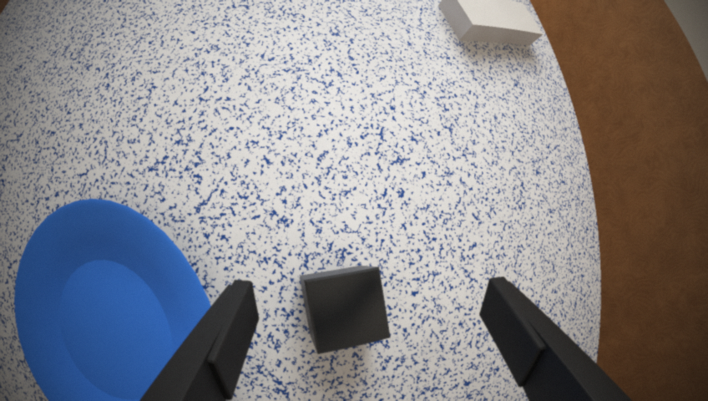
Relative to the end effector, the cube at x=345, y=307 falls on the left.
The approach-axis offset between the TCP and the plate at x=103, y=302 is 0.04 metres.
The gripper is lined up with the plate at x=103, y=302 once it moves 0.18 metres to the left and 0.05 metres down.
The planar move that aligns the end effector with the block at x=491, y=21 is 0.15 metres to the right and 0.17 metres up.
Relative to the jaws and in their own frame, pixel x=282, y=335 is 0.05 metres to the left, 0.08 metres down and 0.06 metres forward.
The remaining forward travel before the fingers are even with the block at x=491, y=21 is 0.22 metres.
